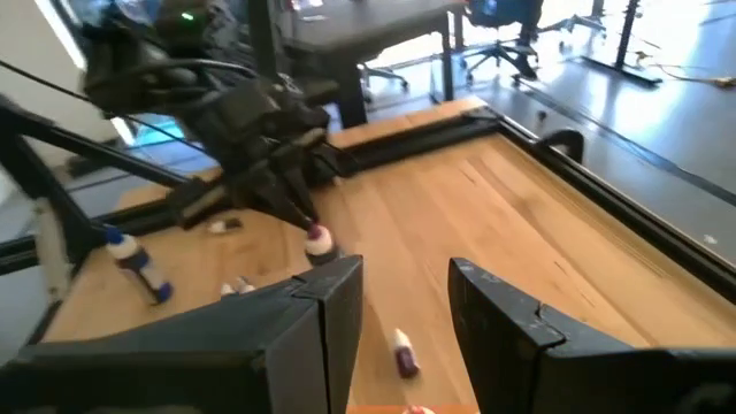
> Say whether the bottle located at <131, 257> is left of the gripper. Reply YES or NO.
YES.
> How far ahead of your fingertips is the bottle located at <131, 257>, counting only the way the gripper faces (mm)?
291 millimeters.
